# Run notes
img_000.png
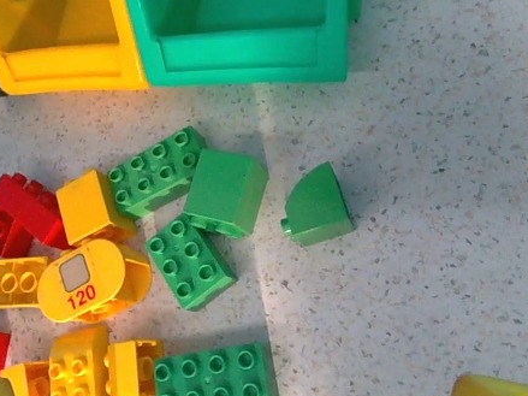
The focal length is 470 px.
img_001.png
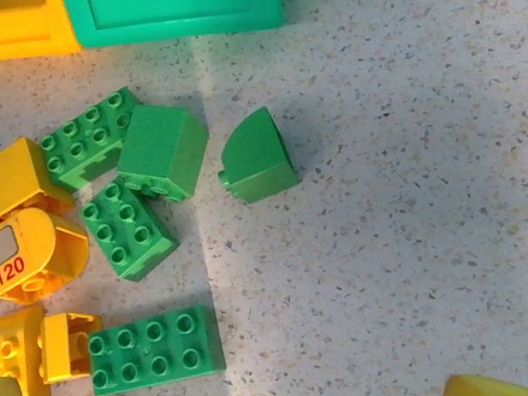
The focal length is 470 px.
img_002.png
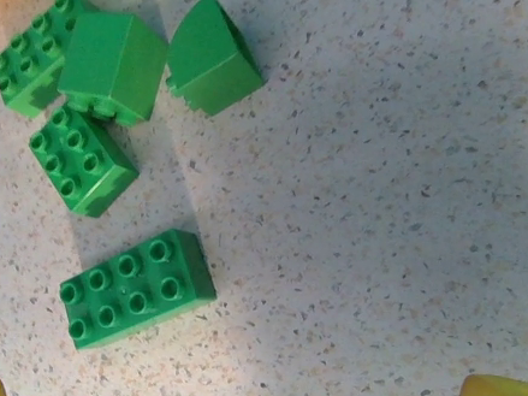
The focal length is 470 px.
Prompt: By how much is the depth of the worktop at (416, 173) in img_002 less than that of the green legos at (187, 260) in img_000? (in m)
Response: 0.091

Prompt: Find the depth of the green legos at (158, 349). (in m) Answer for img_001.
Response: 0.224

